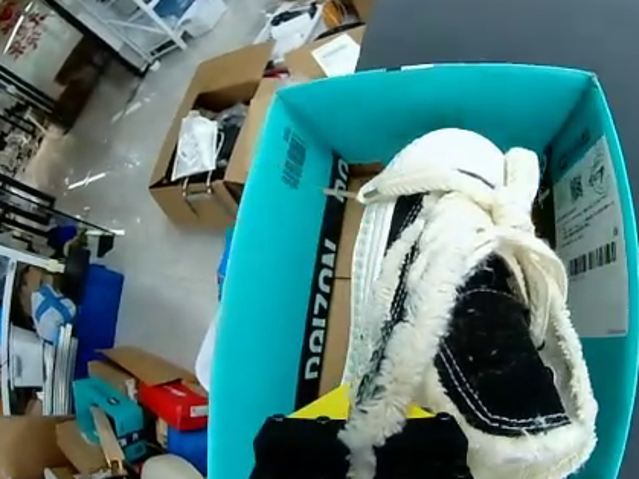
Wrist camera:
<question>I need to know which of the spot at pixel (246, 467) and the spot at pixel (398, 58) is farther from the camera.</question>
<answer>The spot at pixel (398, 58)</answer>
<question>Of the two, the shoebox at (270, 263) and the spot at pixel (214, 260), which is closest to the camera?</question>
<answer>The shoebox at (270, 263)</answer>
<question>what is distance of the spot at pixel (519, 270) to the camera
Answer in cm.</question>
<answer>~10.6 centimeters</answer>
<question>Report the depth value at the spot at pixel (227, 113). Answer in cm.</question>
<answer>~127.0 centimeters</answer>
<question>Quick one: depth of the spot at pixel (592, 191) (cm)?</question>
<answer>~13.9 centimeters</answer>
